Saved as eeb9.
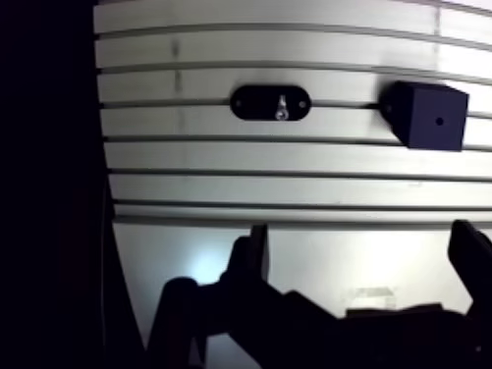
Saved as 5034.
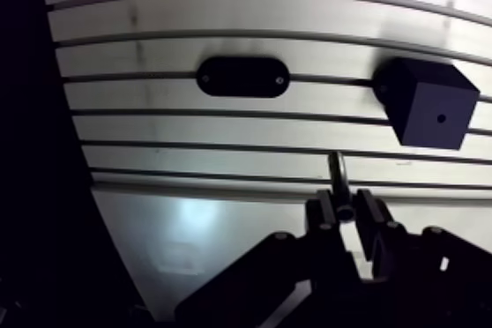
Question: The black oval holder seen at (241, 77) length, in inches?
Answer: 4.1 in

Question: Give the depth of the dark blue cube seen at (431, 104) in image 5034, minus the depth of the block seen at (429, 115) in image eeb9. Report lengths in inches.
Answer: -4.6 in

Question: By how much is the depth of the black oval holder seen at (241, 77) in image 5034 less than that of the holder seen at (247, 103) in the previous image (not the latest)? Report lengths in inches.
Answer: 4.8 in

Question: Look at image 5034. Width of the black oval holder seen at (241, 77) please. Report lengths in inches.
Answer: 1.7 in

